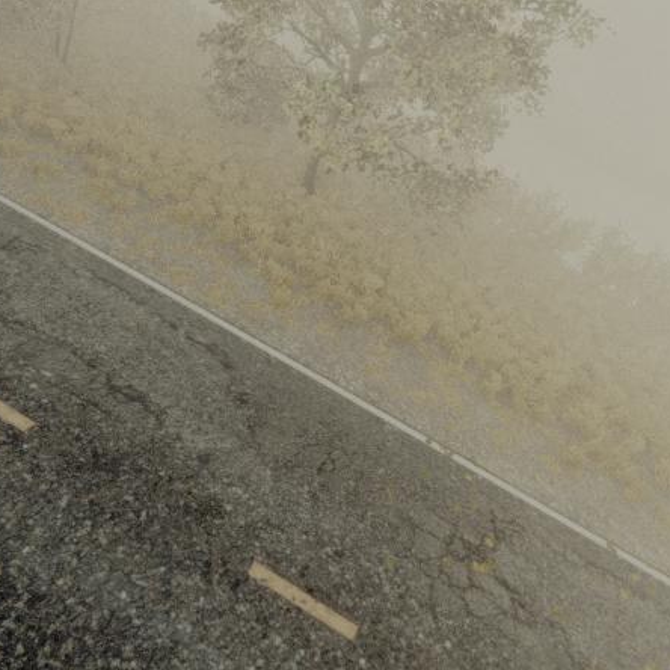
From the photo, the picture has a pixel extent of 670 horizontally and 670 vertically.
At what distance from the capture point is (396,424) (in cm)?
903

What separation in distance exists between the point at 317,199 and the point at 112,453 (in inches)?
395

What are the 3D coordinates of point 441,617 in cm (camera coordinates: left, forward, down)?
(-143, 655, 374)

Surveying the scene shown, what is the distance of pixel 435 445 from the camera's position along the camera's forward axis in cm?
894

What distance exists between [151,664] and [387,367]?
641cm

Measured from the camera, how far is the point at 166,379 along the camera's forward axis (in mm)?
8080

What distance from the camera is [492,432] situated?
9770mm

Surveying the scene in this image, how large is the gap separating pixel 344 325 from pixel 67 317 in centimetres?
540

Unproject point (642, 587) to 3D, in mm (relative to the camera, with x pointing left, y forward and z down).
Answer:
(-5136, 7975, 4194)

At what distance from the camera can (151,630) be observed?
5555 mm

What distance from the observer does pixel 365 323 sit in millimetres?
11328

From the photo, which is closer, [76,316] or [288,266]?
[76,316]

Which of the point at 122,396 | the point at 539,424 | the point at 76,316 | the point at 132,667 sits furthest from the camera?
the point at 539,424

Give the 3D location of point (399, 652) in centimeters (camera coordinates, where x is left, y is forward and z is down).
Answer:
(-81, 609, 386)

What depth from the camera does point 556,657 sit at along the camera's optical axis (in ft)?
21.7

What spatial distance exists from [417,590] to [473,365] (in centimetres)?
589

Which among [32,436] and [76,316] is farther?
[76,316]

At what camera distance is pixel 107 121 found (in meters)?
14.7

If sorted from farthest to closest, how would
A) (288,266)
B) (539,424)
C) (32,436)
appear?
(288,266)
(539,424)
(32,436)

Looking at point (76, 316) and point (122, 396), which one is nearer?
point (122, 396)

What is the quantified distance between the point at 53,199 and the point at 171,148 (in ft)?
14.9
